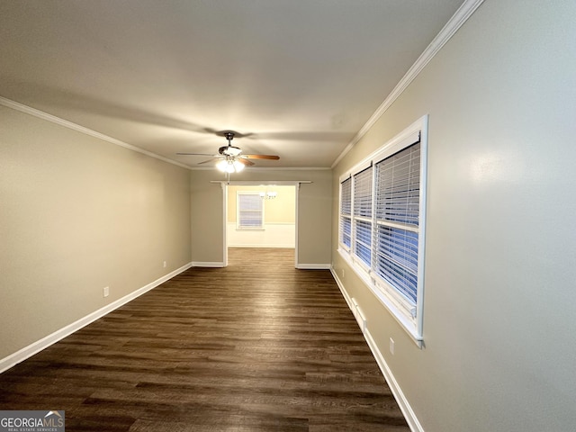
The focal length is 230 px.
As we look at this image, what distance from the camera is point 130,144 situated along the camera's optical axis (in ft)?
11.5

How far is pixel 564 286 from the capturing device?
68 centimetres

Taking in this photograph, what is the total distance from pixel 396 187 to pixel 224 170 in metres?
2.20

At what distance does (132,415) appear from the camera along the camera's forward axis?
1640 millimetres

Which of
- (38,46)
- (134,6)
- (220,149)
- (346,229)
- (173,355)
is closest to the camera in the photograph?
(134,6)

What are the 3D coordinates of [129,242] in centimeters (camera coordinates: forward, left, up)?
(360, 249, -42)

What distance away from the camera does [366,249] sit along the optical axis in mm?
2914

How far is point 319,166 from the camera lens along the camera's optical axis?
17.5 ft

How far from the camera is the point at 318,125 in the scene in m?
2.65

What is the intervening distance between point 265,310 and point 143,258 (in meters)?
2.32

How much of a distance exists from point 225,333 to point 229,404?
1023 millimetres

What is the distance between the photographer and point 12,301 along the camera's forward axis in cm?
211

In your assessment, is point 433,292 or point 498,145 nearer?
point 498,145

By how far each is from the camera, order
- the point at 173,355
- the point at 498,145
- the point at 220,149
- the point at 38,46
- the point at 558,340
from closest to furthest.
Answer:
the point at 558,340 → the point at 498,145 → the point at 38,46 → the point at 173,355 → the point at 220,149

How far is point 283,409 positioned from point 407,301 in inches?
47.2

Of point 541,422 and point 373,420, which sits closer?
point 541,422

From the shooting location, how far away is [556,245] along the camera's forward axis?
2.29 ft

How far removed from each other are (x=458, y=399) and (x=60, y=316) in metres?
3.65

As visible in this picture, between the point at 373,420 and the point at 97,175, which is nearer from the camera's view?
the point at 373,420

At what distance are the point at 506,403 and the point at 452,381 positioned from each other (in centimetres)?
32

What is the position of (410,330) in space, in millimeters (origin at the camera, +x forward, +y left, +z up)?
(1521, -813, -760)

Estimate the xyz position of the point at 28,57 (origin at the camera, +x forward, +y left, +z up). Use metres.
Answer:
(1.49, 1.69, 1.03)

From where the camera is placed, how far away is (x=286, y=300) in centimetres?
373
